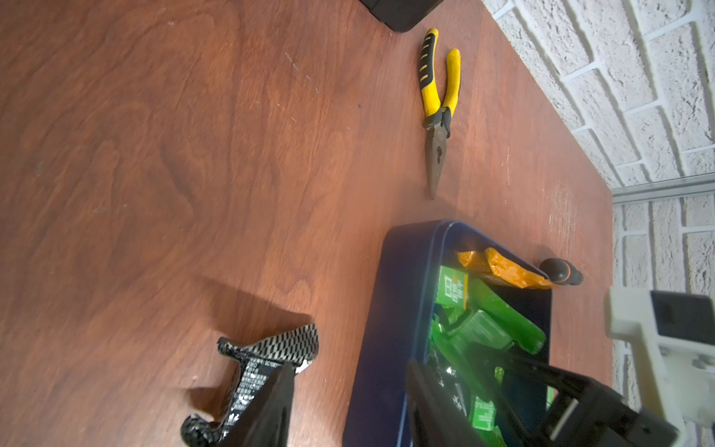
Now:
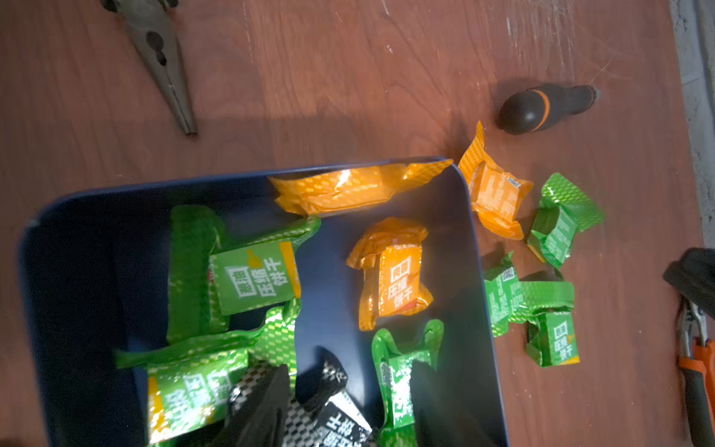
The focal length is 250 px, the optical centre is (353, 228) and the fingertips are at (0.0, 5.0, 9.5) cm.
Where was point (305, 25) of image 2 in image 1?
[480, 172]
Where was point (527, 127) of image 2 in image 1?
[556, 279]
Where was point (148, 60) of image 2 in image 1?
[432, 158]
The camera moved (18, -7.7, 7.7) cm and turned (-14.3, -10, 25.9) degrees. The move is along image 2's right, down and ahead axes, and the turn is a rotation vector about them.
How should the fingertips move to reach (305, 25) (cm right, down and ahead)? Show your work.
Match in image 1: (480, 172)
Lens distortion: small
Without the rotation = (480, 172) rotated by (14.3, 10, -25.9) degrees = (497, 15)
Parallax in x = 497 − 305 = 192 px
Pixels from centre = 497 − 353 = 144 px
Depth = (focal length × move right − pixels from centre × move ahead) / parallax = (250 × 18 − 144 × 7.7) / 192 = (4500 − 1108.8) / 192 = 3391.2 / 192 = 17.7 cm
Right of the camera ≈ -3.4 cm
Down from the camera ≈ -13.4 cm
From the fingertips = (right, down, depth) − fingertips = (-3.4, -13.4, 17.7) − (0.0, 5.0, 9.5) = (-3.4, -18.4, 8.2) cm
Is that point where the fingertips would close? no
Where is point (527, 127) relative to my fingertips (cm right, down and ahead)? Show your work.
Match in image 1: (556, 279)
Lens distortion: small
Without the rotation = (556, 279) rotated by (14.3, 10, -25.9) degrees = (636, 96)
Parallax in x = 636 − 527 = 109 px
Pixels from centre = 636 − 353 = 283 px
Depth = (focal length × move right − pixels from centre × move ahead) / parallax = (250 × 18 − 283 × 7.7) / 109 = (4500 − 2179.1) / 109 = 2320.9 / 109 = 21.3 cm
Right of the camera ≈ 14.9 cm
Down from the camera ≈ -8.1 cm
From the fingertips = (right, down, depth) − fingertips = (14.9, -8.1, 21.3) − (0.0, 5.0, 9.5) = (14.9, -13.1, 11.8) cm
Is that point where the fingertips would close? no
